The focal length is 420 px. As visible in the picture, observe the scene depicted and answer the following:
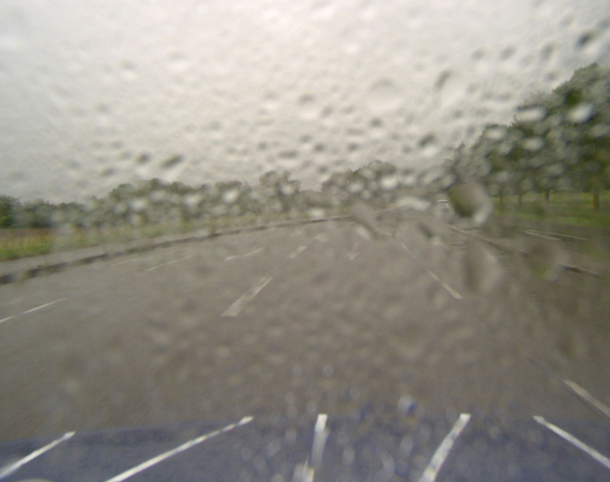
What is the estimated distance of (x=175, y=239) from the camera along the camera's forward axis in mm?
20547

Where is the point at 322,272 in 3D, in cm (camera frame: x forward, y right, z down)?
(1010, 44, 71)

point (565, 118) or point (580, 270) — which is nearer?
point (580, 270)

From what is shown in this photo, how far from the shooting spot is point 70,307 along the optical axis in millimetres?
7800

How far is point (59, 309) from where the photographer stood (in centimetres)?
771

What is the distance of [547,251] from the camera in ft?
42.2

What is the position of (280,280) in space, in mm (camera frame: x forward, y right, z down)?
(8994, -494, 791)

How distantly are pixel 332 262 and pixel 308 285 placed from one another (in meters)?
3.05

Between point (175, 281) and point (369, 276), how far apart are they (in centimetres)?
433

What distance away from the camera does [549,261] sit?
10.9m

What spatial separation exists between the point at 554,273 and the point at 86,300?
9693 millimetres

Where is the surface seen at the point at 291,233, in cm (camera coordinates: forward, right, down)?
(2203, -65, -44)

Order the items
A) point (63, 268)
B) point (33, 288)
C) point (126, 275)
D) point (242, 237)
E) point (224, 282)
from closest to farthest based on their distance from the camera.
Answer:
point (224, 282) → point (33, 288) → point (126, 275) → point (63, 268) → point (242, 237)

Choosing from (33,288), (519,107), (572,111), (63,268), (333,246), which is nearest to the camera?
(33,288)

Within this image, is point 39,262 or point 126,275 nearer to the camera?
point 126,275

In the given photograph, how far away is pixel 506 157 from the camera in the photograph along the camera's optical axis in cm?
4757

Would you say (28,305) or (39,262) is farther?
(39,262)

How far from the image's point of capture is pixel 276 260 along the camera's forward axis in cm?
1234

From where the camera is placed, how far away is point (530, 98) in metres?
40.0

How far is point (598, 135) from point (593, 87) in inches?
169

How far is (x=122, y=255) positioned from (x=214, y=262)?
485 centimetres

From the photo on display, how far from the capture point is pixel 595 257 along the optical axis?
11256 millimetres

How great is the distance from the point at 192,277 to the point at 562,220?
21.5m
